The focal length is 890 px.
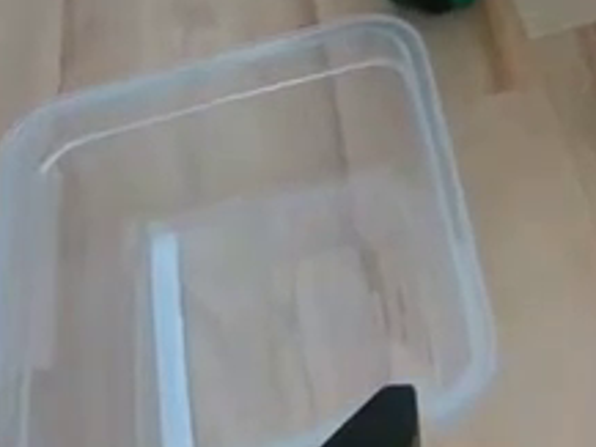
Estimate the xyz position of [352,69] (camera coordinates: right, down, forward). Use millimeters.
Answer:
(23, -61, 363)

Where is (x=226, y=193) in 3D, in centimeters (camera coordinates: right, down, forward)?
(-3.0, -1.3, 40.7)

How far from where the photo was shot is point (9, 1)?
537 mm

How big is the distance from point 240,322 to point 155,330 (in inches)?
1.44

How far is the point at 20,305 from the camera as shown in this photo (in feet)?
1.054

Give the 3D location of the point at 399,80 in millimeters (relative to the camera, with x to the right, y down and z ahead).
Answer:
(40, -55, 347)

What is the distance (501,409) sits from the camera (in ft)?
1.035

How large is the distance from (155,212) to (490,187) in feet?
0.485

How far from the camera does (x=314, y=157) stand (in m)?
0.405

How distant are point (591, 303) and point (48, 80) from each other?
305 millimetres

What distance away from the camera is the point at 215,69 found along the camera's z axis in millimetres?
364

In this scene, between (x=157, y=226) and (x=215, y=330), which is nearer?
(x=215, y=330)

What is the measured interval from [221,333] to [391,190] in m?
0.093

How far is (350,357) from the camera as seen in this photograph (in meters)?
0.346

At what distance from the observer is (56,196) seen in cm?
36.8

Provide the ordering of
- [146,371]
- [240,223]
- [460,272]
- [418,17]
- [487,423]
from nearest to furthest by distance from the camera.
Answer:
[460,272] < [487,423] < [146,371] < [240,223] < [418,17]

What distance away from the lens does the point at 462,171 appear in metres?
0.379

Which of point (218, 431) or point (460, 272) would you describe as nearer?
point (460, 272)

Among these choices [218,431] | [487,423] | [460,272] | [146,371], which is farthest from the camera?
[146,371]

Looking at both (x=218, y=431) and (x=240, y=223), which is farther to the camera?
(x=240, y=223)

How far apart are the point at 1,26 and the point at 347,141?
0.231 m

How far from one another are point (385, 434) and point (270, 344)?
0.271m

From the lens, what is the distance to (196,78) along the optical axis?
36.5 centimetres
